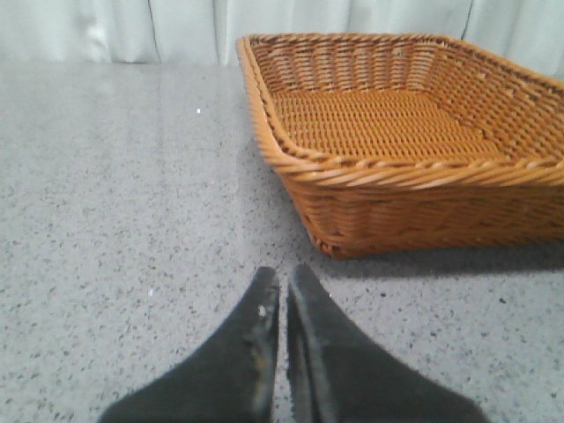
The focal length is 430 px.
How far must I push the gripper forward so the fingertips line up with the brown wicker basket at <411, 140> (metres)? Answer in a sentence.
Counting only the direction the gripper points, the brown wicker basket at <411, 140> is ahead of the jaw tips by 0.261 metres.
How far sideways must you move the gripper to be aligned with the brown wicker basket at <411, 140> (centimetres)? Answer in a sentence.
The horizontal offset in the image from the tool tip to the brown wicker basket at <411, 140> is 11.3 centimetres right.
